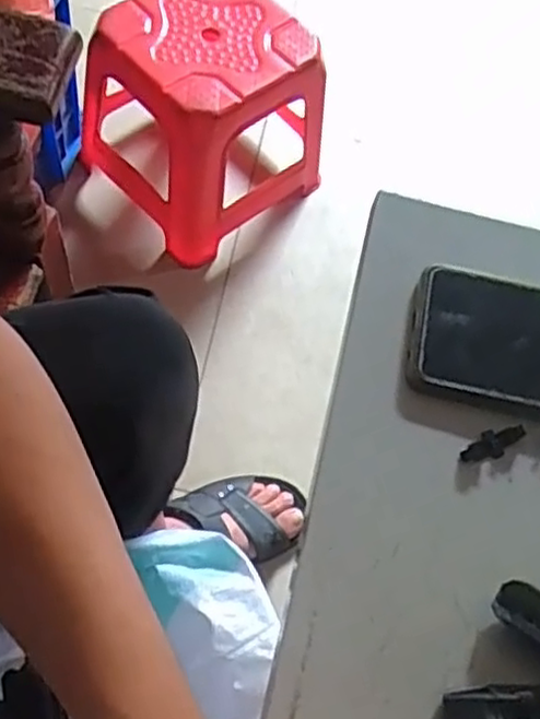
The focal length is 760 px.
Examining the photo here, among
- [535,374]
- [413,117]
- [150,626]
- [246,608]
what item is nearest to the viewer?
[150,626]

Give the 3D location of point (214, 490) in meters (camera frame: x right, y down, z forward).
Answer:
(-0.063, 0.148, 0.863)

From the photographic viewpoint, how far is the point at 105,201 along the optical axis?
104.9cm

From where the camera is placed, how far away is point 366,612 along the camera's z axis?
0.35 meters

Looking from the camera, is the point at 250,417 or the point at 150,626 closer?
the point at 150,626

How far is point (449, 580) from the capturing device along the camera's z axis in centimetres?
35.9

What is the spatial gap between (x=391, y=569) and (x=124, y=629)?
136 mm

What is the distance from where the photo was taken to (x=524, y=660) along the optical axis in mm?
346

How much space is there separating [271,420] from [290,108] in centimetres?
42.1

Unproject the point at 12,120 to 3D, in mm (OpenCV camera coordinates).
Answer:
(-189, -175, 546)

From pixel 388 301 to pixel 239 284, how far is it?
0.65m

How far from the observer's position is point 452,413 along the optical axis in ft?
1.29

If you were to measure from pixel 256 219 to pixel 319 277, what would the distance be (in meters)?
0.12

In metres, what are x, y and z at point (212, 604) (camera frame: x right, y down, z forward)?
(-0.038, 0.161, 0.500)

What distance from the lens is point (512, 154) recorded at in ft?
3.97

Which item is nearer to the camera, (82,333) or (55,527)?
(55,527)

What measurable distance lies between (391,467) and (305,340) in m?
0.65

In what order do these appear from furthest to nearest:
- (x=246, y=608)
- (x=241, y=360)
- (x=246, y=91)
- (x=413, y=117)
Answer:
(x=413, y=117) → (x=241, y=360) → (x=246, y=91) → (x=246, y=608)

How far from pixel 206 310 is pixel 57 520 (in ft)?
2.53

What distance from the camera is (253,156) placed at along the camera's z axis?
3.707 feet

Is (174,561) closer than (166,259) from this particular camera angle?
Yes

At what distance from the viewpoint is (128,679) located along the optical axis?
0.890 ft

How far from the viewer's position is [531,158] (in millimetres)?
1223
